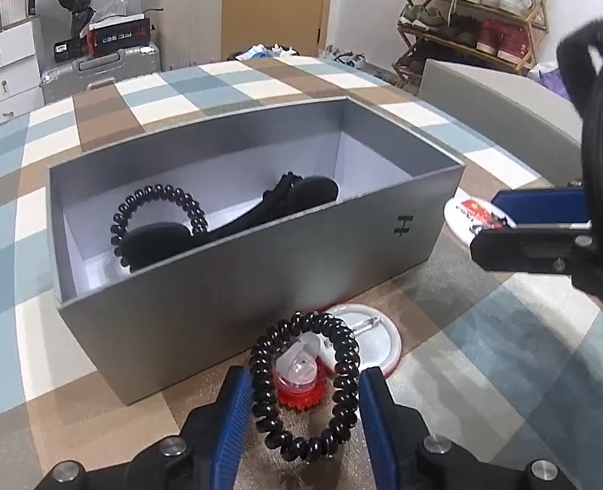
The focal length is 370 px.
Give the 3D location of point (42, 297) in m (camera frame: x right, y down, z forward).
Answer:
(-0.142, 0.024, 0.162)

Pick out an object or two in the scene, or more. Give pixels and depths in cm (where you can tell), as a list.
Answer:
- grey open box (245, 298): 13.0 cm
- black spiral hair tie (266, 405)
- pin (367, 337)

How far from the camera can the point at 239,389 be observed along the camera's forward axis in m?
0.100

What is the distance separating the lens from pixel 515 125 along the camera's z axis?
385 mm

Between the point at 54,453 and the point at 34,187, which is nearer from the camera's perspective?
the point at 54,453

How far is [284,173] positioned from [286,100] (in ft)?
0.644

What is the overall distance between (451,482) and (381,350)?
0.329 ft

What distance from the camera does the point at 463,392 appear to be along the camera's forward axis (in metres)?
0.144

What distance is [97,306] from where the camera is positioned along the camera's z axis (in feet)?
0.301

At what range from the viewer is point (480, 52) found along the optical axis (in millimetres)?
1184

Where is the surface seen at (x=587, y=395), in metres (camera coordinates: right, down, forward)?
(0.159, 0.077, 0.141)

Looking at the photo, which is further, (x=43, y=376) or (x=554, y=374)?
(x=554, y=374)

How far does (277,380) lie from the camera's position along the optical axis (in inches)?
5.20

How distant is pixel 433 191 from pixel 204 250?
0.111 m

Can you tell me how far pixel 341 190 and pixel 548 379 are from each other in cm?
17.9

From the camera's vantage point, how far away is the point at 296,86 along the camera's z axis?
437mm

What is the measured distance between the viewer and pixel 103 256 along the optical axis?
0.184 m

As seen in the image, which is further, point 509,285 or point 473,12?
point 473,12
